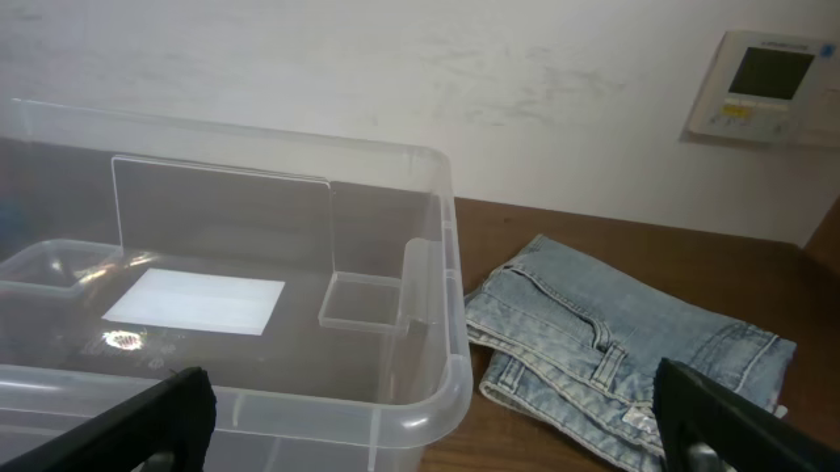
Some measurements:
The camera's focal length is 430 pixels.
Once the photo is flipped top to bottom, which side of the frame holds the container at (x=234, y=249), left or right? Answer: left
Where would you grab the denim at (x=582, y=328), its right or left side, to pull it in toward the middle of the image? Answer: left
